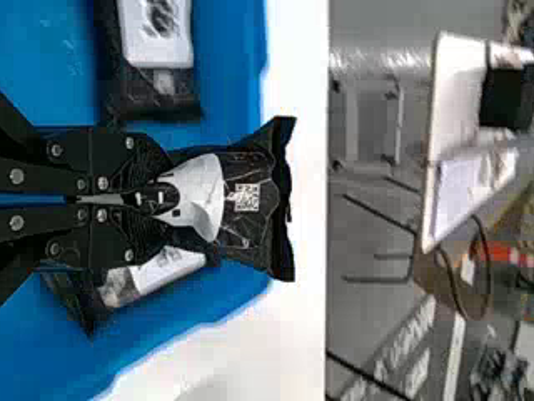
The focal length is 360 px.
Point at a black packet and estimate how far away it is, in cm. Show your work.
Location: (147, 87)
Endpoints: (99, 63), (192, 57)
Size in pixels = sqrt((192 - 99)^2 + (63 - 57)^2) = 93 px
Actual size ≈ 6.8 cm
Distance from the camera = focal length * actual size / size in pixels = 360 * 6.8 / 93 = 26.3 cm
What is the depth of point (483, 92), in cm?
120.0
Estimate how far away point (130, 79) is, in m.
0.258
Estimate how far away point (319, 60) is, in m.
0.458
